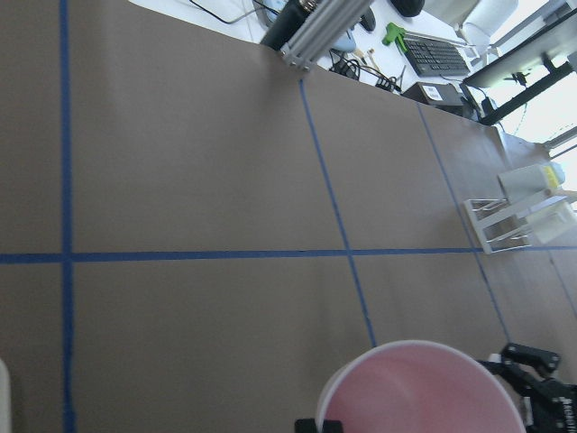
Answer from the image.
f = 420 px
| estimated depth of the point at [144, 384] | 0.413 m. |
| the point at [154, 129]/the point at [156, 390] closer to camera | The point at [156, 390]. |
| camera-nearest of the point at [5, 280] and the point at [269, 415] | The point at [5, 280]. |
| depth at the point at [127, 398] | 0.398 m. |
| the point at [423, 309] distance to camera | 0.752 m. |
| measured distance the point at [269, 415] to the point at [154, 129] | 0.378 m. |
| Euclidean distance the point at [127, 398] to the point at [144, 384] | 0.020 m. |
